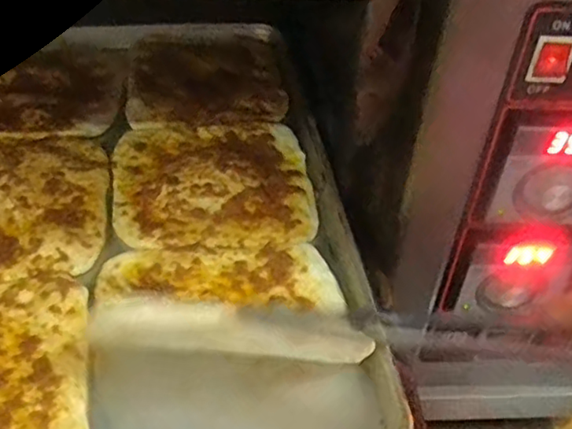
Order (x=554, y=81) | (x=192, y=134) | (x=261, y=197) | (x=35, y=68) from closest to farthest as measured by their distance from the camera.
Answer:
1. (x=554, y=81)
2. (x=261, y=197)
3. (x=192, y=134)
4. (x=35, y=68)

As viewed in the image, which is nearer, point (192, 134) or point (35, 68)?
point (192, 134)

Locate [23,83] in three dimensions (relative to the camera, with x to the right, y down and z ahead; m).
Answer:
(-0.294, -0.147, 0.690)

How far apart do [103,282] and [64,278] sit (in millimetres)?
30

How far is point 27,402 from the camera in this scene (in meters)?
0.405

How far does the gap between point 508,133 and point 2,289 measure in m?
0.397

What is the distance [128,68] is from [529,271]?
0.498 meters

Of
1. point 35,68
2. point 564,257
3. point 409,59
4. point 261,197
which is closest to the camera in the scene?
point 409,59

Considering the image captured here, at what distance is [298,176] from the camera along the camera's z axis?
0.593 meters

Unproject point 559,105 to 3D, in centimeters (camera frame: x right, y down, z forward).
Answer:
(18.5, -7.4, 41.9)

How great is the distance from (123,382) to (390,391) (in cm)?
19.5

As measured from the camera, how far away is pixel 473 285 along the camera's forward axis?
533 mm

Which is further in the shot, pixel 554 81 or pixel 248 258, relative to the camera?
pixel 248 258

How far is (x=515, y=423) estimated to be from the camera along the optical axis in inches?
26.81

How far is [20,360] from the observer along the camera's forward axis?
1.416 feet

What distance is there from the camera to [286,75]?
2.435 ft

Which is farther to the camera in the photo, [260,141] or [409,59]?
[260,141]

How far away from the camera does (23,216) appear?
1.741ft

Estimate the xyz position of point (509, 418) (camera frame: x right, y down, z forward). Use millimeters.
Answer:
(245, 224, 676)

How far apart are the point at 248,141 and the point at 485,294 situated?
0.889 ft

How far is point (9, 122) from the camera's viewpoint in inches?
25.27

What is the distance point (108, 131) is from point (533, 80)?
0.422 metres

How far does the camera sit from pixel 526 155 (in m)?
0.443
